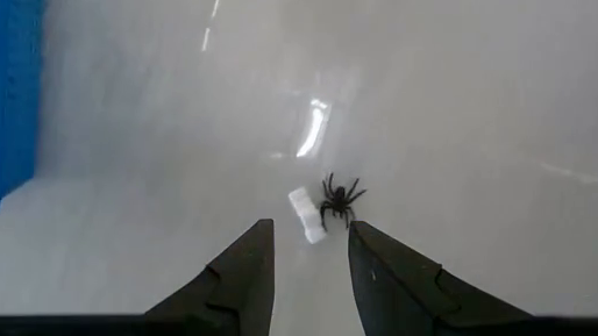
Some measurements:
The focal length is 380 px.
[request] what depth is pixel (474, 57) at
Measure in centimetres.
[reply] The depth is 25.0 centimetres.
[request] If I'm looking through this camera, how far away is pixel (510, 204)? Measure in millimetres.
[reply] Approximately 258 millimetres.
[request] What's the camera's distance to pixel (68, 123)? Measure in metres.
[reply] The camera is 0.205 metres from pixel (68, 123).
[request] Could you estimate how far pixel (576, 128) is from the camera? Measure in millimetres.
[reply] Close to 266 millimetres.
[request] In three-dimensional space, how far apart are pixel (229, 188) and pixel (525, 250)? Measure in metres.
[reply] The distance is about 0.203 metres.
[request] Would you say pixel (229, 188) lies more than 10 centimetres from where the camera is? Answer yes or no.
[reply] Yes
